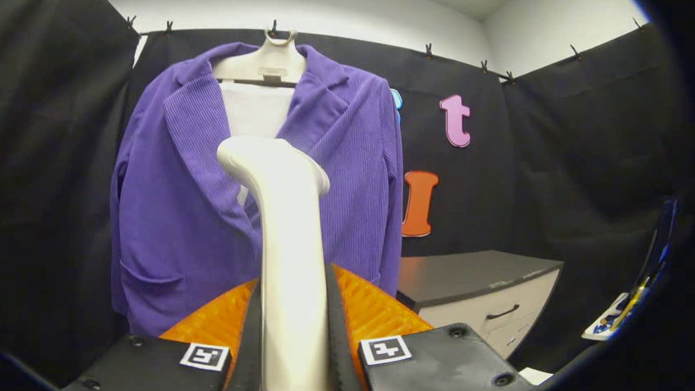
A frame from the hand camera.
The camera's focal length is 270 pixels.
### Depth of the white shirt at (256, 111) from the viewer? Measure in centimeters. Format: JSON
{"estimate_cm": 34.8}

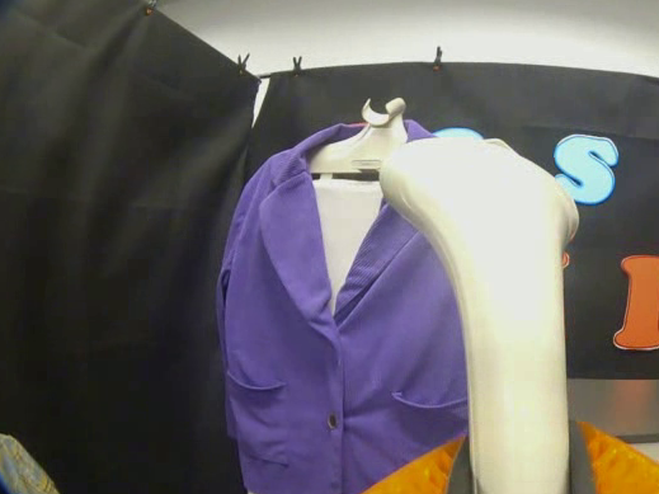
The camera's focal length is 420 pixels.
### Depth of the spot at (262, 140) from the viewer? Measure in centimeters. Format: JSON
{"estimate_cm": 158.1}

